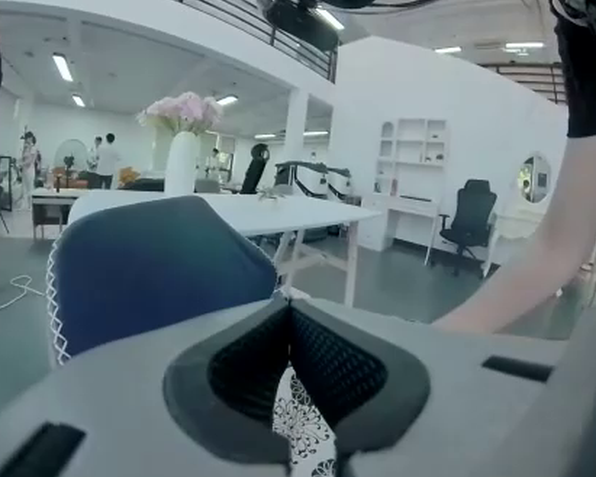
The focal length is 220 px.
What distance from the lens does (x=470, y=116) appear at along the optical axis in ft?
7.11

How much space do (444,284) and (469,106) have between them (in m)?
2.28

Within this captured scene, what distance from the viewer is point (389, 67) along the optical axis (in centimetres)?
265.7

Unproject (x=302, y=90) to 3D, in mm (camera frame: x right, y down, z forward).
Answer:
(101, -2379, 3015)

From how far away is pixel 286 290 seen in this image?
5.138 feet

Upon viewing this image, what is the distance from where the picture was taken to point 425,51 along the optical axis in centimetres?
224.6

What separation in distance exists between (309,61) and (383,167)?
2373 millimetres

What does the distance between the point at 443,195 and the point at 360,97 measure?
206.0 centimetres

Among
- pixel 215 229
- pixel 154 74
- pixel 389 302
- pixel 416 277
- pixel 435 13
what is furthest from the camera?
pixel 435 13

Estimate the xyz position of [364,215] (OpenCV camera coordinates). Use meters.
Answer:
(0.279, -0.092, 0.895)

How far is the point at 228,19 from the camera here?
1.92 metres

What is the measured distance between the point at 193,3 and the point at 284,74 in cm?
164.0

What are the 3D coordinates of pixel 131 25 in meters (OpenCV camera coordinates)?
(-1.702, -2.082, 1.176)

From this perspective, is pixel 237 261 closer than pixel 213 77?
Yes

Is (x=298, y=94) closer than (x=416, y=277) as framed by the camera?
No

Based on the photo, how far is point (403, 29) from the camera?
4.33 m

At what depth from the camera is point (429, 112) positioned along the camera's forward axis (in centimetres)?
246.6

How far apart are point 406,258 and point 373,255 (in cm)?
44.7

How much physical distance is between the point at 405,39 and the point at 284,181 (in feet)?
22.00

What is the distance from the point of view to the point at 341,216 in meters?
0.79

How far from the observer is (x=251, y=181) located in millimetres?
2012

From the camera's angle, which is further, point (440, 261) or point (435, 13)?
point (435, 13)

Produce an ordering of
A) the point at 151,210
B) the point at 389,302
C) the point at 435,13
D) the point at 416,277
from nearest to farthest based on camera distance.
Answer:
the point at 151,210
the point at 389,302
the point at 416,277
the point at 435,13
